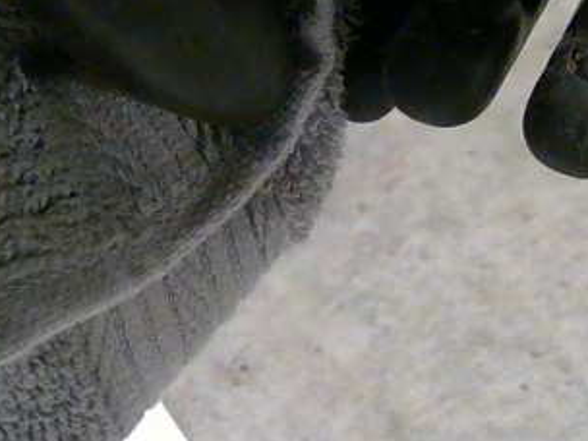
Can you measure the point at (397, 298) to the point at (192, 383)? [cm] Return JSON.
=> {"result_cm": 19.4}
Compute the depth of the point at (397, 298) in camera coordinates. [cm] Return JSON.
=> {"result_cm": 63.4}
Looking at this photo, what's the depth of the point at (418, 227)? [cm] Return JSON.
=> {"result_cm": 62.8}
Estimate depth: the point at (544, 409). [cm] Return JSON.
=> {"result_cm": 60.8}
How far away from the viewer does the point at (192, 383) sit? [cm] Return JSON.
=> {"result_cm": 67.5}
